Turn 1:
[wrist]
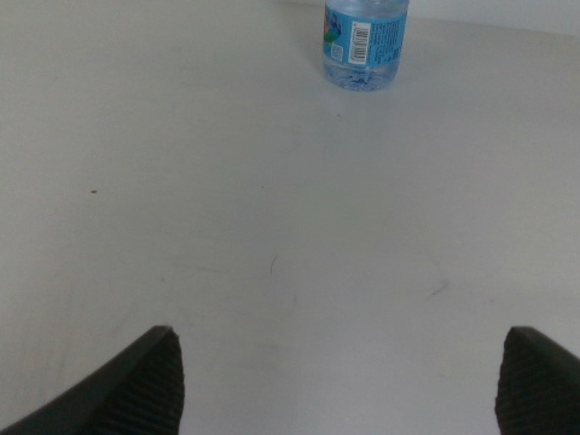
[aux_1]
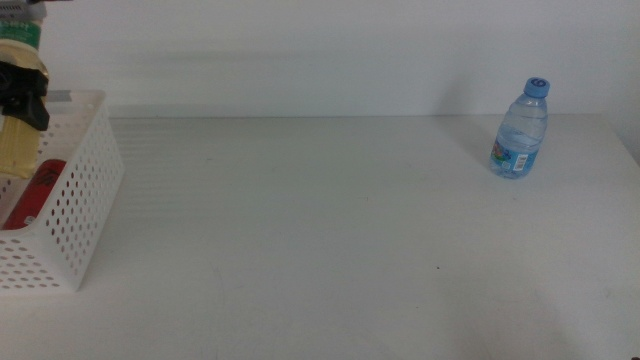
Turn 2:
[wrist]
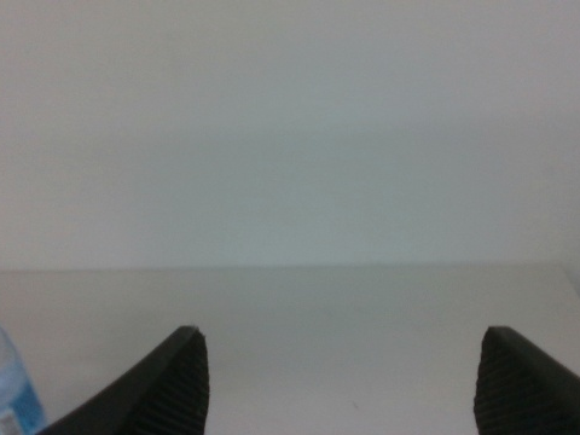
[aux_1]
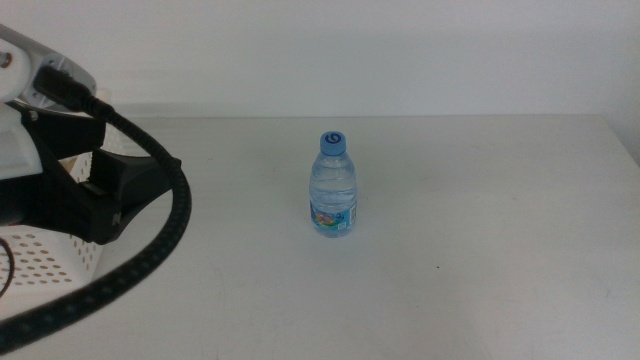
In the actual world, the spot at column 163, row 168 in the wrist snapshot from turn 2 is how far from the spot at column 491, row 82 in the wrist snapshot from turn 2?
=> 0.363 m
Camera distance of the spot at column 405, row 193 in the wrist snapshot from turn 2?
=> 0.605 m
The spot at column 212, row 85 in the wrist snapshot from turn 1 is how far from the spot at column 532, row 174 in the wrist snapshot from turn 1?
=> 0.262 m
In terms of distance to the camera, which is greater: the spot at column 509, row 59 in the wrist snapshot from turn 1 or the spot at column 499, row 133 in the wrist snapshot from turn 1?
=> The spot at column 509, row 59 in the wrist snapshot from turn 1
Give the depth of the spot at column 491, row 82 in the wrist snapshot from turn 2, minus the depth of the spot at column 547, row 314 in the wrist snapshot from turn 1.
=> 0.243 m
